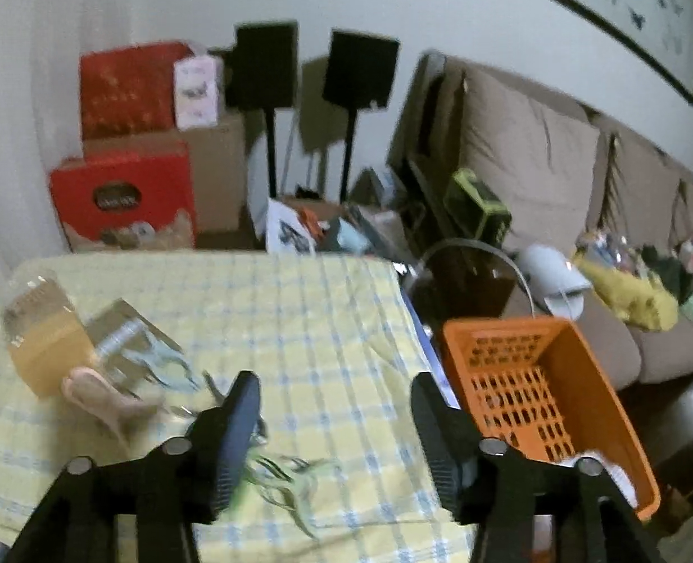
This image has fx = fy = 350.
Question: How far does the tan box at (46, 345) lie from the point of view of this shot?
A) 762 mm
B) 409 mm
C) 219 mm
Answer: C

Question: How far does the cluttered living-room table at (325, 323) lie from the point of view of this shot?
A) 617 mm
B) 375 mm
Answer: B

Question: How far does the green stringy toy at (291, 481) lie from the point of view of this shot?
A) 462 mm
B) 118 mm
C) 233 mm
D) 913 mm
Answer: C

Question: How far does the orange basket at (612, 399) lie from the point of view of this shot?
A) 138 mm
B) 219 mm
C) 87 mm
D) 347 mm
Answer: D

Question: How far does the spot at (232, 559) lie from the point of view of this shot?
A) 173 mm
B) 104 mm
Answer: A

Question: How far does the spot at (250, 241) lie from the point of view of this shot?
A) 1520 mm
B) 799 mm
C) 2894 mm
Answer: B

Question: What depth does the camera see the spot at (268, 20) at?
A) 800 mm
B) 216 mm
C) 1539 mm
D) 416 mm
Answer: A

